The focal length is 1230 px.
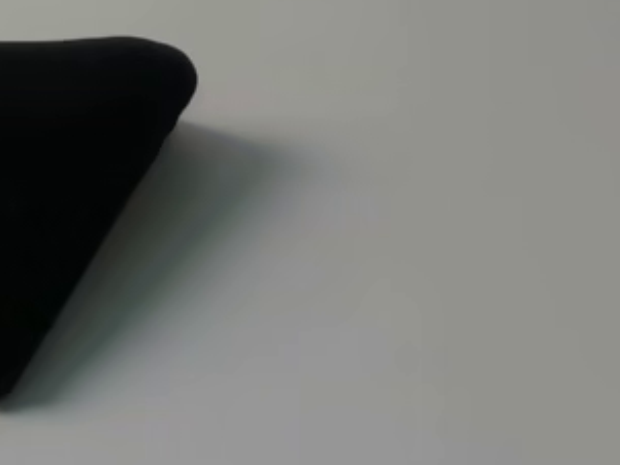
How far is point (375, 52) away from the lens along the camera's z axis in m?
0.596

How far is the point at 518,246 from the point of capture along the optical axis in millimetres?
505

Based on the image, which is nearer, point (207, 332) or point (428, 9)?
point (207, 332)

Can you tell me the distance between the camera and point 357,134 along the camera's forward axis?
551 mm

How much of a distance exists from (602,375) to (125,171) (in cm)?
20.1

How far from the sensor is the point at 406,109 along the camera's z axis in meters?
0.566

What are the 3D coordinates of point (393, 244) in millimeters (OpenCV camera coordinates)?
(34, 5, 502)

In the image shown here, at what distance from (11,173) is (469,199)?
7.37 inches

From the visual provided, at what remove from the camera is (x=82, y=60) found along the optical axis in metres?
0.498

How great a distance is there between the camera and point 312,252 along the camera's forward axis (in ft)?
1.629

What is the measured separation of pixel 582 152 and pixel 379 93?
0.097 metres

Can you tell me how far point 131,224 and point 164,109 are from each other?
48 millimetres

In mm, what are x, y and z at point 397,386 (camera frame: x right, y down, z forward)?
(32, 57, 450)

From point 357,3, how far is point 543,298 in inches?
8.23

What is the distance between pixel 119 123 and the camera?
491 millimetres

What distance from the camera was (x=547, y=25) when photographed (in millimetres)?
621

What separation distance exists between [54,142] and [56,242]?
0.133 feet

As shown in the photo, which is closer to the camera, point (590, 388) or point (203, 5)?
point (590, 388)

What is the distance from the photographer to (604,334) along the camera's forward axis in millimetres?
474

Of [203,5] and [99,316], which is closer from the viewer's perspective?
[99,316]

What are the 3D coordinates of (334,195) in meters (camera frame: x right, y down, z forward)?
(0.010, -0.016, 0.522)
